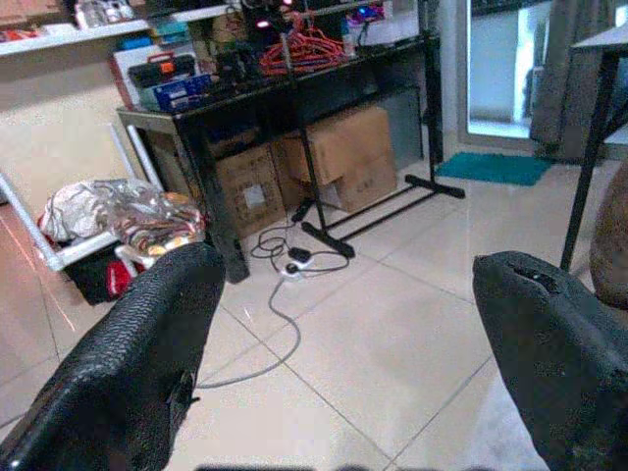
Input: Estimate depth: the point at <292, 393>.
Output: 109.3cm
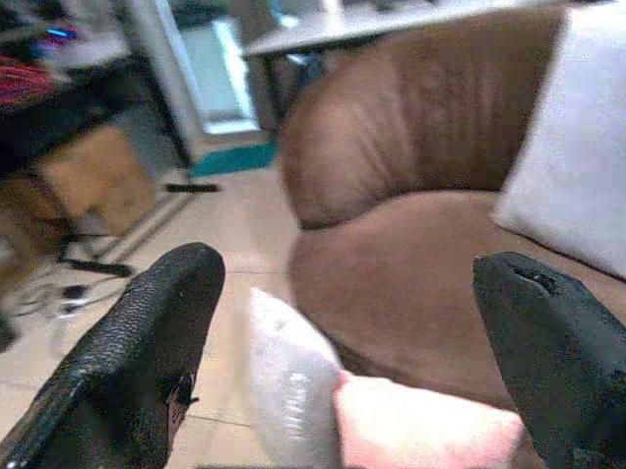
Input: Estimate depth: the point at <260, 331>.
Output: 74.0cm
